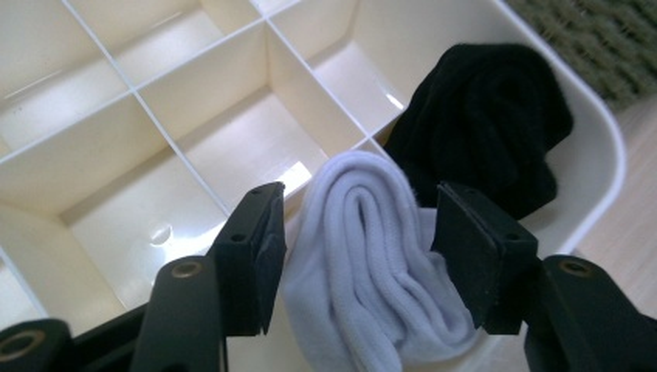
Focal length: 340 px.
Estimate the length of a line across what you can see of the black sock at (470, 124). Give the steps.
Real span: about 5.9 cm
Endpoints: (400, 115), (562, 137)
Apparent span = sqrt((562 - 400)^2 + (137 - 115)^2) = 163 px
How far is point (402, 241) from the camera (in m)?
0.094
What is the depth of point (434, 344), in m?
0.086
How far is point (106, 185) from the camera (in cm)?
14.9
